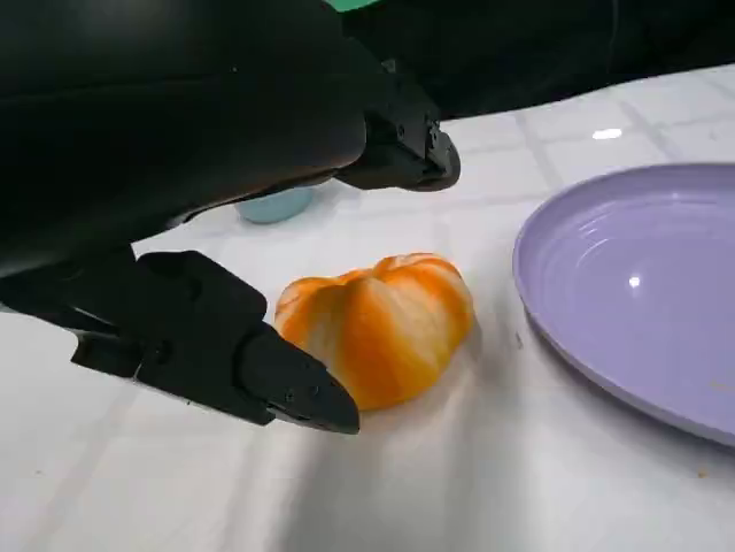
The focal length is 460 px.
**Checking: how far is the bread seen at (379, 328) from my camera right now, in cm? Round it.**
19

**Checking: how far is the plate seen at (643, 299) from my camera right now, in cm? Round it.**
23

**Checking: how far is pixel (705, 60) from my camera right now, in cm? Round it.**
59

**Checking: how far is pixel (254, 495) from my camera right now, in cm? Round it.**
19

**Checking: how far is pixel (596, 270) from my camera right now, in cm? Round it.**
25

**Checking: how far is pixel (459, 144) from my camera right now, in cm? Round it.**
42

